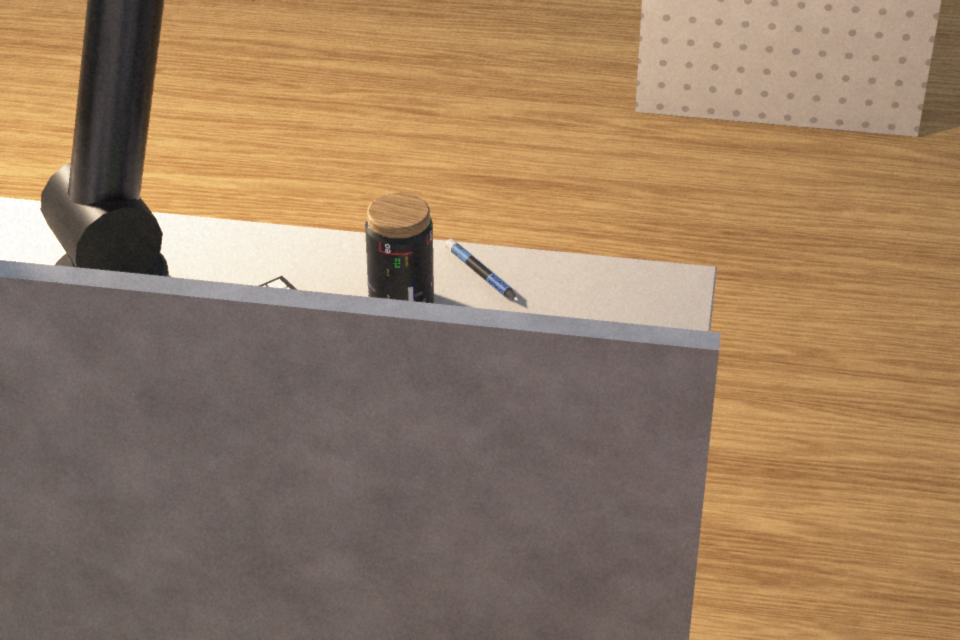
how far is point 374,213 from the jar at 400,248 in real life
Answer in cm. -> 5
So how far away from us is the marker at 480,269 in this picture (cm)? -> 221
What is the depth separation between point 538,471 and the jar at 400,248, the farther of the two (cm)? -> 63
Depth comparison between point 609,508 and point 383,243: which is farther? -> point 383,243
